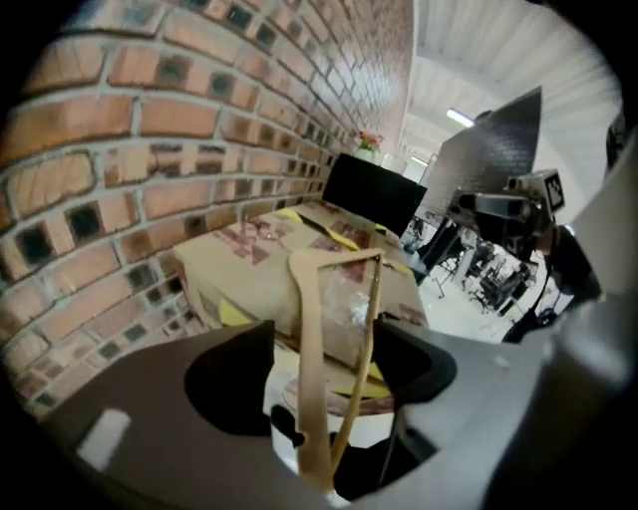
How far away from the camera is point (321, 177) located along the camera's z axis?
23.00 inches

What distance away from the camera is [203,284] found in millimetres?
150

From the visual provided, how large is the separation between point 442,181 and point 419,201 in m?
0.965

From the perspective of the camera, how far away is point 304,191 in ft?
1.733

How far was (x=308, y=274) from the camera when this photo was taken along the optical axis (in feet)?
0.702

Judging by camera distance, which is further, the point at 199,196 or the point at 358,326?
the point at 199,196

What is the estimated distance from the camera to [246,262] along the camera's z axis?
0.637 feet

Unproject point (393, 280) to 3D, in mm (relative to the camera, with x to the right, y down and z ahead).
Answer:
(157, 60, 297)

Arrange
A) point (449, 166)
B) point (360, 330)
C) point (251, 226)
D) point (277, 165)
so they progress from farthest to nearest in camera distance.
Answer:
point (449, 166)
point (277, 165)
point (251, 226)
point (360, 330)

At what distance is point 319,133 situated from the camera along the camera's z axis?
40.3 cm

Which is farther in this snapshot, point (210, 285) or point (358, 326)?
point (358, 326)

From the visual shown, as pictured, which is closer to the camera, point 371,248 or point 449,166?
point 371,248

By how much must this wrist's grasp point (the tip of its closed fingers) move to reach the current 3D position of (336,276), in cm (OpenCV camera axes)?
(2.0, -1.3, 13.5)

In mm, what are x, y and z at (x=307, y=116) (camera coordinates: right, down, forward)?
(-31, -357, 314)

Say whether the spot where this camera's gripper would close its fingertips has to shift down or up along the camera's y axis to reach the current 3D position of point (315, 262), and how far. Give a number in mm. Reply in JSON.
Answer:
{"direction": "up", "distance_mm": 36}

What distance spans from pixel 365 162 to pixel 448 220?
0.889 meters

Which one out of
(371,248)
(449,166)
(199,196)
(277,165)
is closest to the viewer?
(199,196)

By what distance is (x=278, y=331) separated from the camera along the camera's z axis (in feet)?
0.438

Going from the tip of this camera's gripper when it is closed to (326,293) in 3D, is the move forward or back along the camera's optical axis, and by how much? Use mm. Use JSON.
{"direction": "forward", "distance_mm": 94}

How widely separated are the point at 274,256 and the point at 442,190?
4.989 feet

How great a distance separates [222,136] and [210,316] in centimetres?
27.5

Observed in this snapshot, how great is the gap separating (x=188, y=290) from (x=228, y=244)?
9.0 cm

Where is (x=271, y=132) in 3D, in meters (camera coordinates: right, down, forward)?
(-0.101, -0.253, 0.262)

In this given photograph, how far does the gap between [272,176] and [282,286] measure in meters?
0.290

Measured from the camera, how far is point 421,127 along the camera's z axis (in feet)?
7.256

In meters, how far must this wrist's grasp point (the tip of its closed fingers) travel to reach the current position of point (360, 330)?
0.082

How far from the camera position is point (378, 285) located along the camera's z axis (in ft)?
0.820
